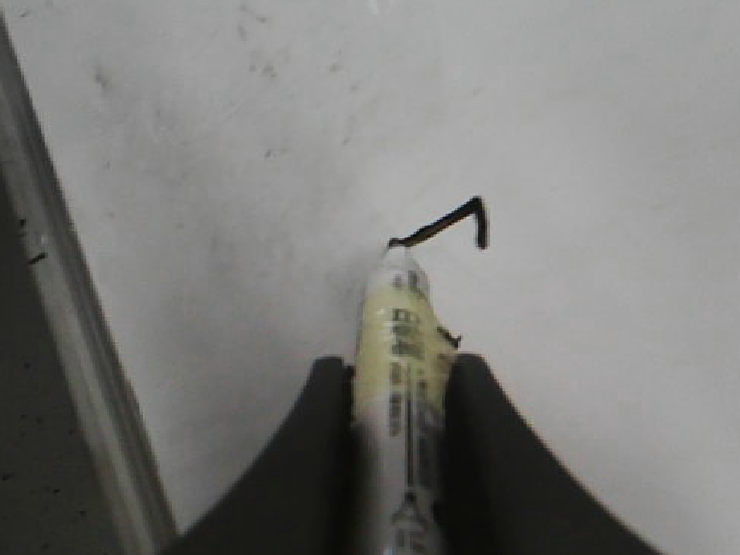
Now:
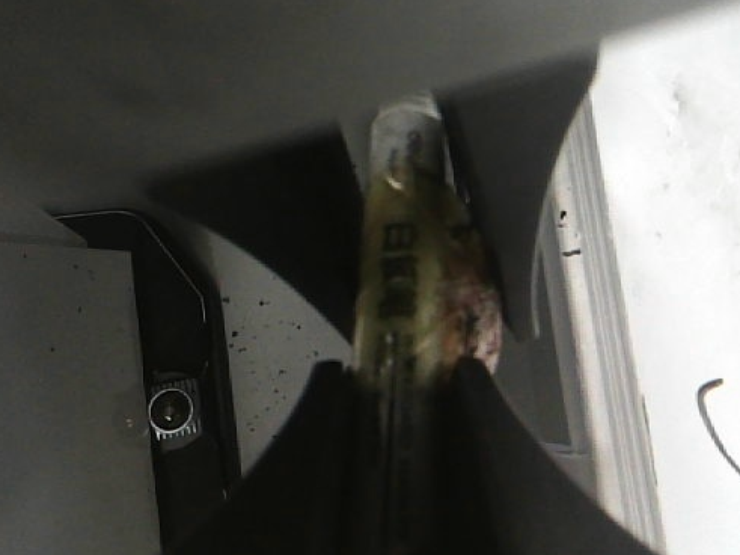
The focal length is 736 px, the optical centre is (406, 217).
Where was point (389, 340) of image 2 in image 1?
moved
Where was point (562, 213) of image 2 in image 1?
[22, 221]
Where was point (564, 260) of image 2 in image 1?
[31, 268]
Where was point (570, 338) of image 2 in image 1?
[52, 347]
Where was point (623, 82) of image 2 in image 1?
[56, 79]
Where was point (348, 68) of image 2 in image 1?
out of view
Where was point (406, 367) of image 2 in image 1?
moved
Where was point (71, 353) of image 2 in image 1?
out of view
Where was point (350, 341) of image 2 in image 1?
moved
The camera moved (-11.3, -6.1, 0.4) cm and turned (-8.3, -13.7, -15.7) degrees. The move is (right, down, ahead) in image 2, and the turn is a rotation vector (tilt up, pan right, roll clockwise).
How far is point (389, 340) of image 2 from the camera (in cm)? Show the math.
In image 1: it moved, so can't triangulate
Depth by eye ~ 11.5 cm
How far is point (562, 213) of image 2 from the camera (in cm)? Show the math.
In image 1: (22, 221)
Lens distortion: small
With the camera's turn undone = (22, 221) rotated by (8.3, 13.7, 15.7) degrees = (244, 44)
Parallax in x = 244 - 562 = -318 px
Pixels from centre = 244 - 406 = -162 px
Depth = (focal length * move right - pixels from centre * move ahead) / parallax = (736 * (-11.3) - (-162) * 0.4) / (-318) = (-8316.8 - (-64.8)) / (-318) = -8252 / (-318) = 25.9 cm
